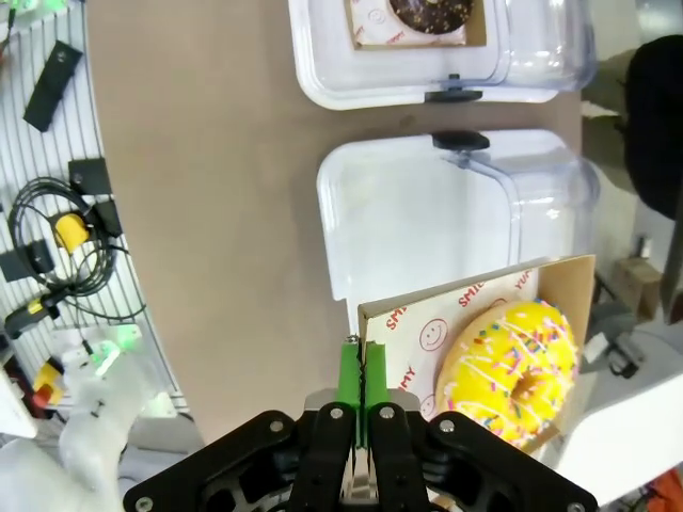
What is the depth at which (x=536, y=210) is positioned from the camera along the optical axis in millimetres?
453

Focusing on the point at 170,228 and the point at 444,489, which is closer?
the point at 444,489

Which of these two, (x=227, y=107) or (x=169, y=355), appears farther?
(x=169, y=355)

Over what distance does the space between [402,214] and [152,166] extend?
0.299 metres

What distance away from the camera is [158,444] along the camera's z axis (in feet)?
6.098

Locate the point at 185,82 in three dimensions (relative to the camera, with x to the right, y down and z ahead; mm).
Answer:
(-177, -199, 367)

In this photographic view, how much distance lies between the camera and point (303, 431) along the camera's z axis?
4.01 inches

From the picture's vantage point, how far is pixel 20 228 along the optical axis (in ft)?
1.769

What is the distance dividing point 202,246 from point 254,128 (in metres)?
0.155

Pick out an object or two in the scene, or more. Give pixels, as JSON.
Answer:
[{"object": "open card tray", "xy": [427, 320]}]

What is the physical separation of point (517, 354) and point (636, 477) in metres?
1.267

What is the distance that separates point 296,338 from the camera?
51.1cm

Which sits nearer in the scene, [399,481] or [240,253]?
[399,481]

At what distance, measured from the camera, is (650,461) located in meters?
0.829

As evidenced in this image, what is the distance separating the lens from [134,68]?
1.152 feet

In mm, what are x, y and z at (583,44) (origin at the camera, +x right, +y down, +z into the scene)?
(288, -268, 355)

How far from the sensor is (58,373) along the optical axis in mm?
648

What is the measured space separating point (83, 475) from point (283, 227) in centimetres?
50.5
